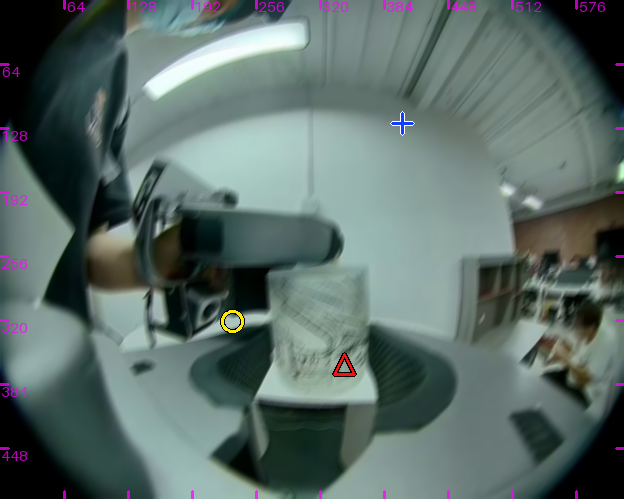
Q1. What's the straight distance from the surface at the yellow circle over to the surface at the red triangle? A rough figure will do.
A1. Somewhere around 0.76 meters.

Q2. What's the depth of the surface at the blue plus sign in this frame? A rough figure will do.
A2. About 0.89 meters from the camera.

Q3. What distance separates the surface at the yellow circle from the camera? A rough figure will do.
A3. It's 0.64 meters away.

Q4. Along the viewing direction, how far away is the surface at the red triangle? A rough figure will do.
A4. Depth: 0.08 meters.

